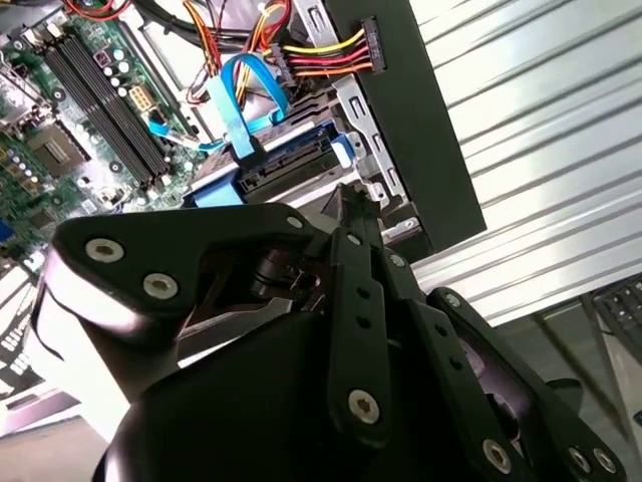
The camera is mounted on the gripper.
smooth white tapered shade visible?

nope

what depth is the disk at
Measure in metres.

0.246m

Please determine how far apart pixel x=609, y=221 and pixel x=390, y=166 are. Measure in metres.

0.366m

